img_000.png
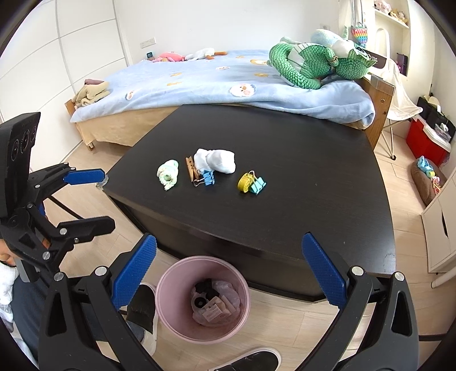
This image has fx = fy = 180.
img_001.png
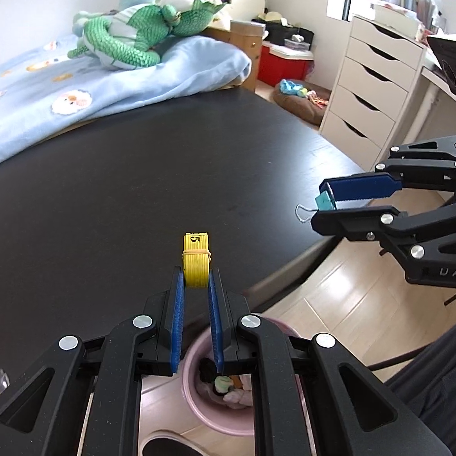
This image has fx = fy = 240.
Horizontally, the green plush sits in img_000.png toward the right.
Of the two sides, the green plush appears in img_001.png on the left.
